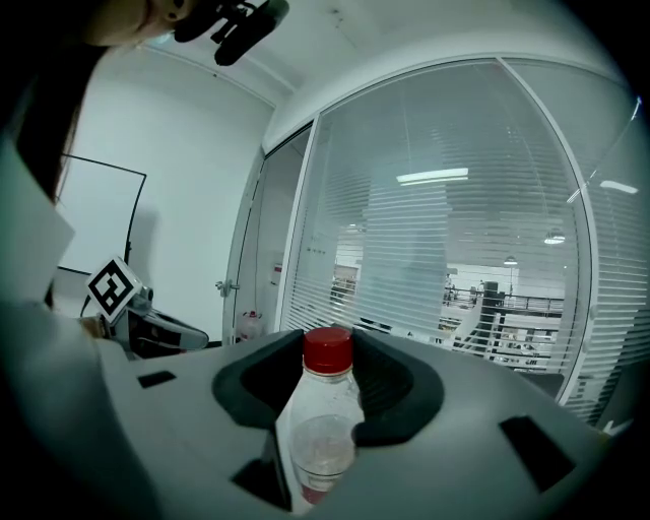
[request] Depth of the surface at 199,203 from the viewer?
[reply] 1.374 metres
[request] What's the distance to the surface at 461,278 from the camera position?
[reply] 0.382 metres
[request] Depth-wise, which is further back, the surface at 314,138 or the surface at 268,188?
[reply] the surface at 268,188
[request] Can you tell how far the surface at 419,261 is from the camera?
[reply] 0.479 metres
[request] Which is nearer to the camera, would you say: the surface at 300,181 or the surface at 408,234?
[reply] the surface at 408,234
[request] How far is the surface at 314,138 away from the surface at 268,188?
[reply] 1.396 metres
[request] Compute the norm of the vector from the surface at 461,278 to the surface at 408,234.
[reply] 0.233 metres
